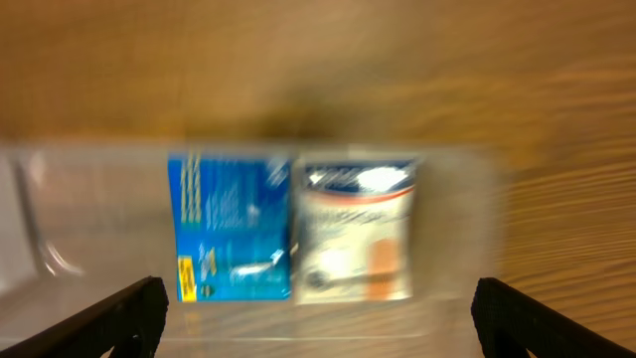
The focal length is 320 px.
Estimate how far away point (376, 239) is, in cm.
21.8
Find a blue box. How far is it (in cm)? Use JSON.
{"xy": [229, 190], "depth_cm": 21.9}
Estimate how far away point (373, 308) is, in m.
0.280
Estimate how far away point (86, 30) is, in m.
0.231
